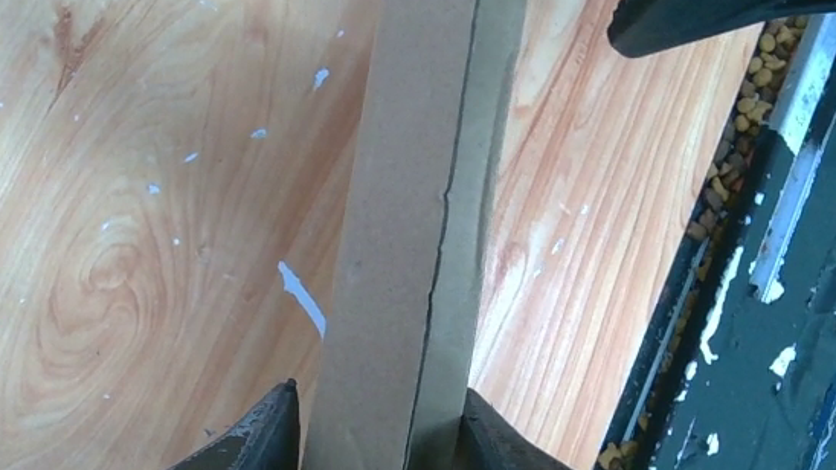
* **the cardboard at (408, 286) left/right from fingers (cm):** 0.6 to the right
* **depth to the cardboard (cm):** 11.6
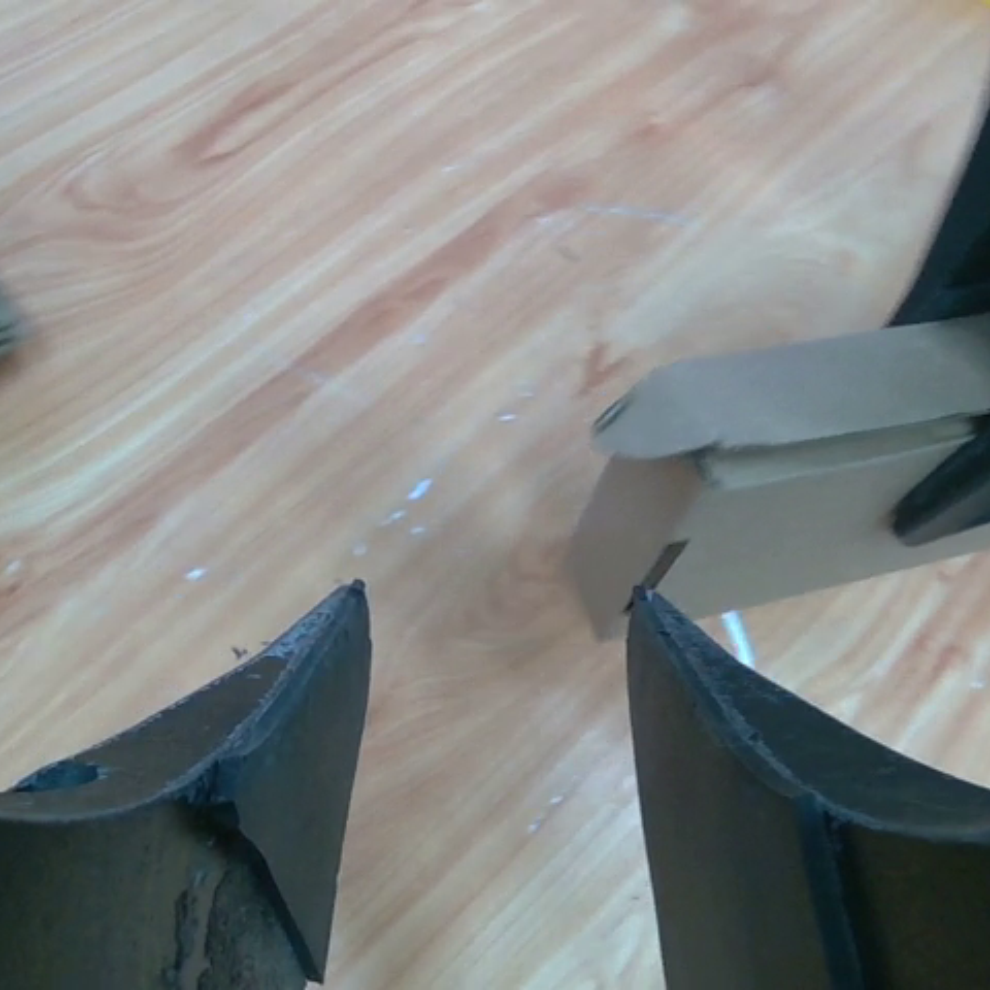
* **the box at (772, 444) left/right from fingers (cm):** 4.6 to the right
* **depth to the box at (772, 444) (cm):** 15.2
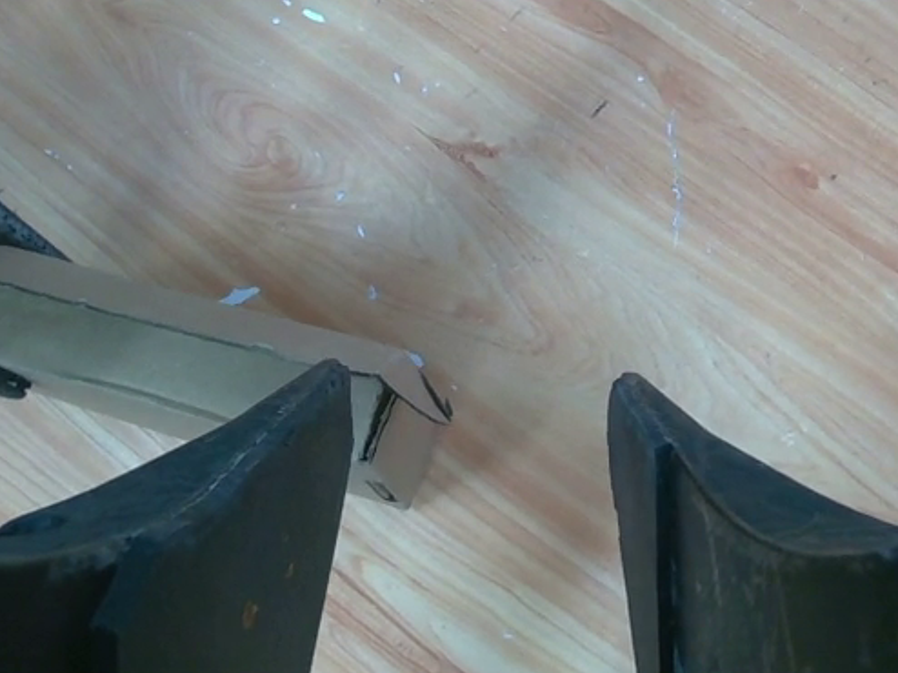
* **the box at (149, 355) left/right from fingers (cm):** 7.3 to the left
* **depth to the box at (149, 355) (cm):** 17.2
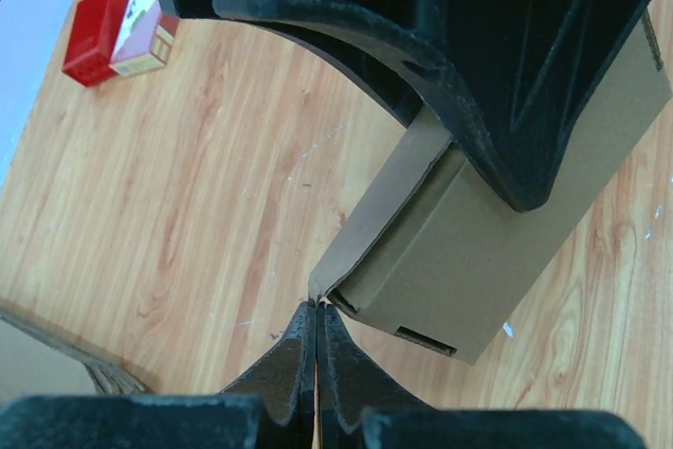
* **the box at (147, 32) left/right from fingers (cm):** 17.1 to the left
* **depth to the box at (147, 32) (cm):** 44.4
